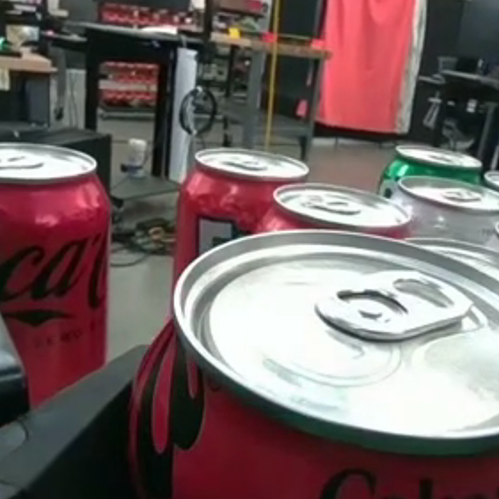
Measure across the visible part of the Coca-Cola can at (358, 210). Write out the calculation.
Actual span ≈ 5.2 cm
Edges: (271, 206), (408, 213)
Apparent span = √((408 − 271)² + (213 − 206)²) = 137 px
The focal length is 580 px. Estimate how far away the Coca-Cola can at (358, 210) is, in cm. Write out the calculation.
Distance = focal length × actual span / apparent span = 580 × 5.2 / 137 = 22.0 cm
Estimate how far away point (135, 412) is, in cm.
8.1
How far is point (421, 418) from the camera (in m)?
0.06
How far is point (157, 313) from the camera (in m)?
2.24
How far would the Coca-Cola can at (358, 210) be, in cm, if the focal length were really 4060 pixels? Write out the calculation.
Distance = focal length × actual span / apparent span = 4060 × 5.2 / 137 = 154.1 cm
